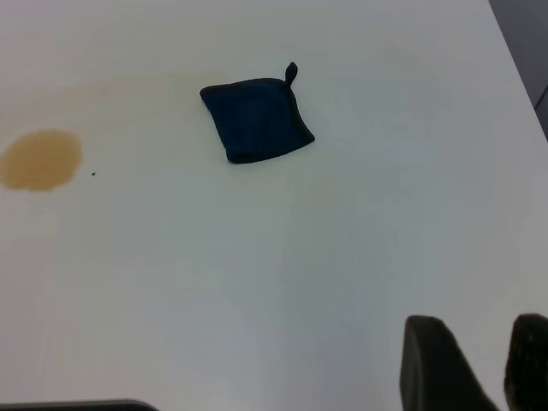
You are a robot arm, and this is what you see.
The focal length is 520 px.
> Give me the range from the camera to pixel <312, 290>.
50.5 cm
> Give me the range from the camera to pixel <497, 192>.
56.5 cm
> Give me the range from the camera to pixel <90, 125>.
61.9 cm
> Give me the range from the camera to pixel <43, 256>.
52.8 cm
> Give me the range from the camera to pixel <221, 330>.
48.5 cm
